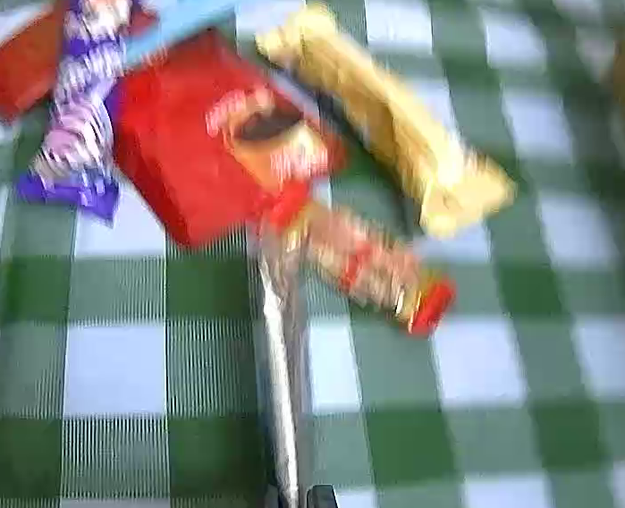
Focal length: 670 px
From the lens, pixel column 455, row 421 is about 20.7 centimetres away.
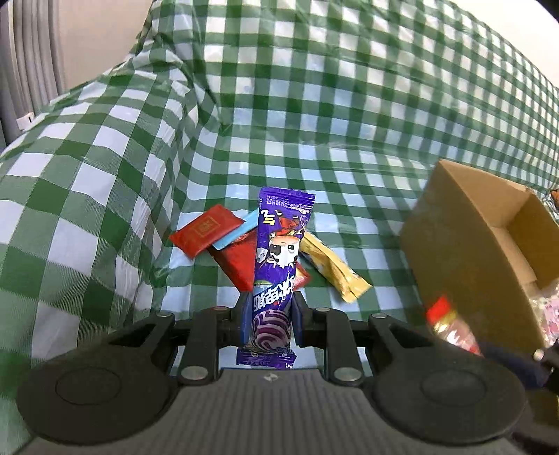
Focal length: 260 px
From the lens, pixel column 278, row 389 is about 5.5 centimetres away.
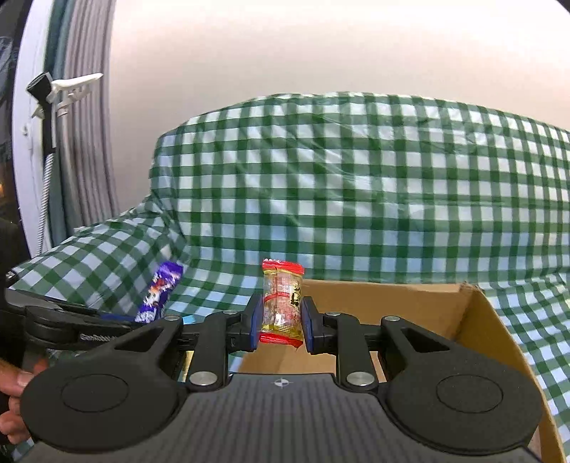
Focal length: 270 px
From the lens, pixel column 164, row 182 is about 61.8 centimetres away.
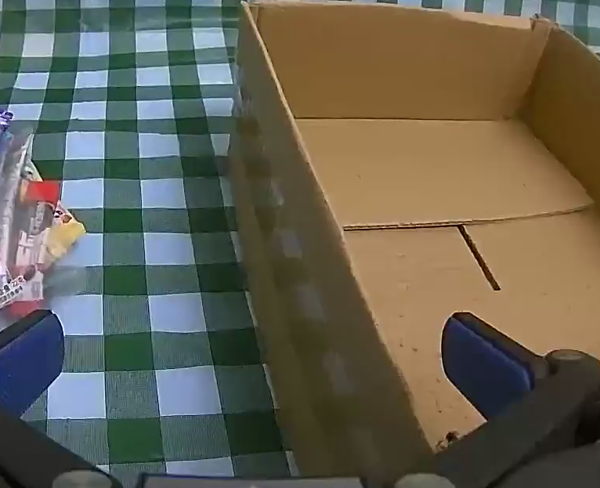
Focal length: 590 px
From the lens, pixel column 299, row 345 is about 26.7 centimetres away.
